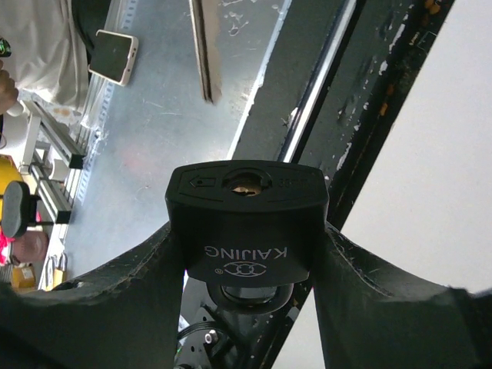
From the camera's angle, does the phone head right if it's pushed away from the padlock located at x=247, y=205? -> no
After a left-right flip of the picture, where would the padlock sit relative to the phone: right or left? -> left
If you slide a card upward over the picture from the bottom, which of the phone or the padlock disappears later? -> the phone
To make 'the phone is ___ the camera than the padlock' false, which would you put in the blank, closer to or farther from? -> closer to
